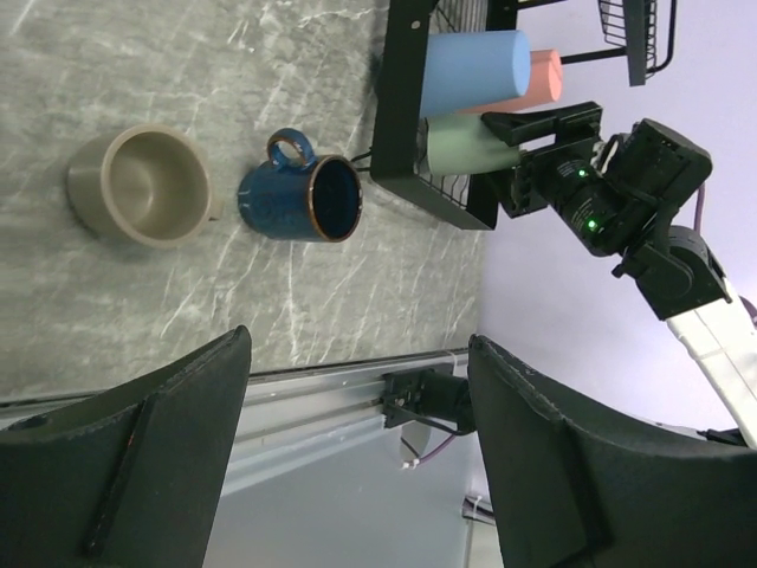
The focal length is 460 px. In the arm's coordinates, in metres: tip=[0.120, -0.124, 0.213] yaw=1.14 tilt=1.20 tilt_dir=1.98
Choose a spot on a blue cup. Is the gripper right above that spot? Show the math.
Blue cup: at (481, 68)
Spot straight below the gripper: (45, 293)
Gap right in the image: about 0.323 m
Gap up in the image: about 0.193 m
Image right, in the arm's axes = (cos(yaw), sin(yaw)) = (cos(1.14), sin(1.14)) = (0.418, 0.909)
Image up, in the arm's axes = (-sin(yaw), cos(yaw)) = (-0.909, 0.418)
Move = gap right * image right + gap up * image up = 0.323 * (0.418, 0.909) + 0.193 * (-0.909, 0.418) = (-0.040, 0.374) m
Target = tip + move = (0.120, -0.124) + (-0.040, 0.374) = (0.080, 0.250) m
Length of the move = sqrt((-0.040)^2 + 0.374^2) = 0.376 m
Lined up (within 0.02 m)? 0.376 >= 0.02, so no
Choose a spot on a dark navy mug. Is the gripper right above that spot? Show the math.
Dark navy mug: at (305, 198)
Spot straight below the gripper: (45, 293)
Gap right in the image: about 0.128 m
Gap up in the image: about 0.059 m
Image right, in the arm's axes = (cos(yaw), sin(yaw)) = (cos(1.14), sin(1.14)) = (0.418, 0.909)
Image up, in the arm's axes = (-sin(yaw), cos(yaw)) = (-0.909, 0.418)
Move = gap right * image right + gap up * image up = 0.128 * (0.418, 0.909) + 0.059 * (-0.909, 0.418) = (0.000, 0.141) m
Target = tip + move = (0.120, -0.124) + (0.000, 0.141) = (0.120, 0.017) m
Length of the move = sqrt(0.000^2 + 0.141^2) = 0.141 m
Lined up (within 0.02 m)? 0.141 >= 0.02, so no
